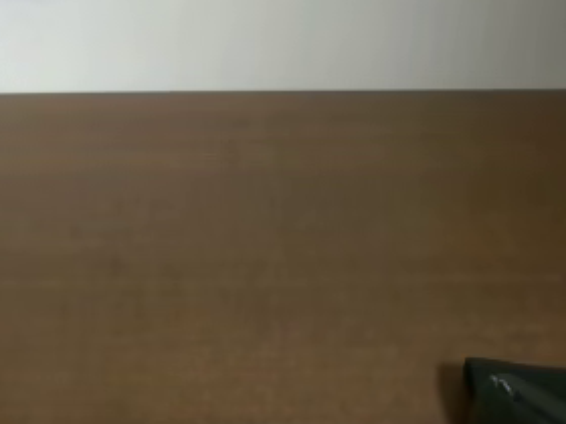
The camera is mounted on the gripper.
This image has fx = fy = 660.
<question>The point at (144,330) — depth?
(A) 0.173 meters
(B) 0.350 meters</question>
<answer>B</answer>
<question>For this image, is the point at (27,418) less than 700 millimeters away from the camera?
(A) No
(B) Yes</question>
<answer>B</answer>
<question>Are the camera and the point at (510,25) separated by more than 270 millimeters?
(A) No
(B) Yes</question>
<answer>B</answer>
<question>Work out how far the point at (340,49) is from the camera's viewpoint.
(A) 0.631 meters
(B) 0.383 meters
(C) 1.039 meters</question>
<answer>A</answer>
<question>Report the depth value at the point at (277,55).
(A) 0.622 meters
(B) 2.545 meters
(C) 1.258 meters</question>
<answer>A</answer>
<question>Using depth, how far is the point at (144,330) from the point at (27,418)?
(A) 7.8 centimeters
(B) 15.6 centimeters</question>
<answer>A</answer>
